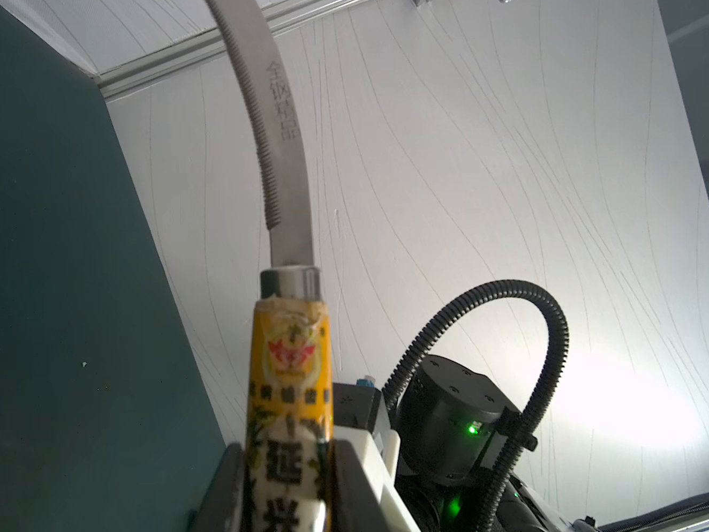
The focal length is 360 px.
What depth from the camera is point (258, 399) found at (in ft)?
0.223

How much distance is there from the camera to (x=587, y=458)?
0.765 meters

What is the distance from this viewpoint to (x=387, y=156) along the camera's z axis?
65.4 cm

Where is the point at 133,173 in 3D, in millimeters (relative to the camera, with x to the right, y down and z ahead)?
(-380, -149, 558)

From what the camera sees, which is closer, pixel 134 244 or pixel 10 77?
pixel 10 77

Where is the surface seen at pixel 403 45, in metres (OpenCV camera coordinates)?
(0.079, -0.358, 0.650)

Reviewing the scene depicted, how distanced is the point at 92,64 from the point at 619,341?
1007 millimetres

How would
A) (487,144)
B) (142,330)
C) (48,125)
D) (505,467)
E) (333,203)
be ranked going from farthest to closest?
(487,144), (333,203), (142,330), (48,125), (505,467)

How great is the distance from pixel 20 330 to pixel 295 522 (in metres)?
0.283

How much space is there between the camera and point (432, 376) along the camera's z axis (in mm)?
242

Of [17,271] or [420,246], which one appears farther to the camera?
[420,246]

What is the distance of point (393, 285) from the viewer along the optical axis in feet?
2.193

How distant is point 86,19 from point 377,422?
1.887 ft

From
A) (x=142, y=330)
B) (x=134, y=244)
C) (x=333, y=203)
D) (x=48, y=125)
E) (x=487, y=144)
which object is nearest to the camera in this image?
(x=48, y=125)

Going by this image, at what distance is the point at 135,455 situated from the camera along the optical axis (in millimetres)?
321

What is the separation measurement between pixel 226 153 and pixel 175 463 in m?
0.449

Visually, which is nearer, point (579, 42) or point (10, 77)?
point (10, 77)

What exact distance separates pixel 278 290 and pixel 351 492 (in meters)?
0.036

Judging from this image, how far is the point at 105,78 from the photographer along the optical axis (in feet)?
1.663

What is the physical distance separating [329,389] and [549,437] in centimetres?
80.9

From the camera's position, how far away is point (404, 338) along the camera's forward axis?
0.678 meters

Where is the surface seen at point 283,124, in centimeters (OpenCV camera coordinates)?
(-1.6, -2.9, 7.6)

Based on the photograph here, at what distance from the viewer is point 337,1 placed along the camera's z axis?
23.77 inches
